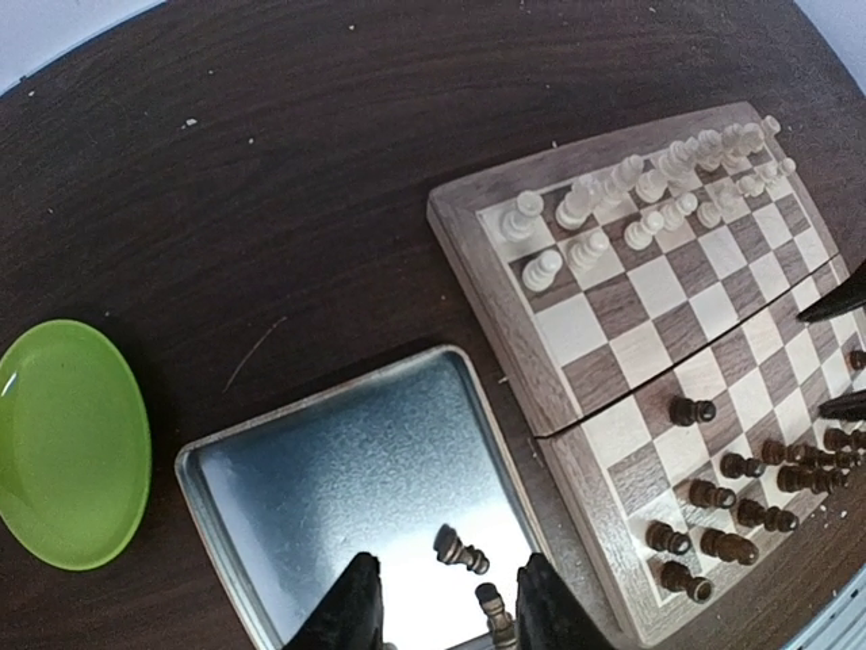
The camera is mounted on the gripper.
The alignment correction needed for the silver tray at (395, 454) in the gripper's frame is 0.028m to the left and 0.065m down.
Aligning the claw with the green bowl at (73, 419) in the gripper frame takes 0.230m to the left and 0.047m down.
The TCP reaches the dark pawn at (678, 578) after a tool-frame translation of 0.122m to the right, 0.112m down and 0.066m forward.
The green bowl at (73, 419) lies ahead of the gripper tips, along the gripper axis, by 0.108m.
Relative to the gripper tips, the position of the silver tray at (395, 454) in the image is higher.
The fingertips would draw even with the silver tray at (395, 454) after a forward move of 0.123m.
